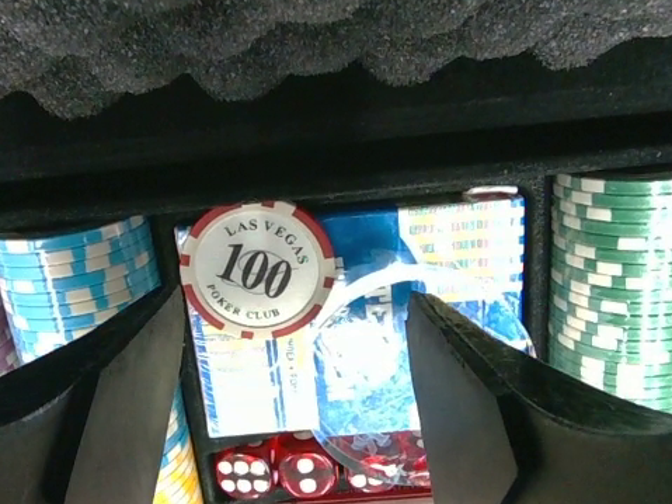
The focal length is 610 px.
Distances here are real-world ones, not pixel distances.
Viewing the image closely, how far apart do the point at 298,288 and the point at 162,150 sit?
0.05m

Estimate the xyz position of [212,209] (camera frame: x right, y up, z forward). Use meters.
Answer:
(-0.031, 0.011, 0.150)

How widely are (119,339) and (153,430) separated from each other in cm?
2.7

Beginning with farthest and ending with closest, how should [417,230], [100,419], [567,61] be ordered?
[417,230]
[567,61]
[100,419]

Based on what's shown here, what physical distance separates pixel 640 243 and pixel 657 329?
23 millimetres

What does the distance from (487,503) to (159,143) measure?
9.7 centimetres

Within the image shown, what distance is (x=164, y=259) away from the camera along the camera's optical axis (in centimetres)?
15.9

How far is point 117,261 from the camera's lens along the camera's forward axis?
0.470 feet

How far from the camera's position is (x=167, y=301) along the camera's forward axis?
130 mm

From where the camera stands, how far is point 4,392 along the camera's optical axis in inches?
3.12

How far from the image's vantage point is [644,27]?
118mm

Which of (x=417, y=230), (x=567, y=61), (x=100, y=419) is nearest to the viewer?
(x=100, y=419)

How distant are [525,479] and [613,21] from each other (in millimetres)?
89

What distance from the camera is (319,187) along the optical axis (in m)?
0.14

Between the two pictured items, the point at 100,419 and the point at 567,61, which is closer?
the point at 100,419

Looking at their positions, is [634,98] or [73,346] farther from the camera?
[634,98]

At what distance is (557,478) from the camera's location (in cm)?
6.3

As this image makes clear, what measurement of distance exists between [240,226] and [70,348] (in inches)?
2.45

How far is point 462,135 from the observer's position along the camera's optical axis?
5.45 inches

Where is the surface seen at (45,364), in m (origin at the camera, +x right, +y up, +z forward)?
(-0.045, -0.017, 0.091)

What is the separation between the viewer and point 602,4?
0.10 m

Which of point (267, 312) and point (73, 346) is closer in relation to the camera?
point (73, 346)

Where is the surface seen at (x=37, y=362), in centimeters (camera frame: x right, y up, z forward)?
(-4.7, -1.7, 9.3)
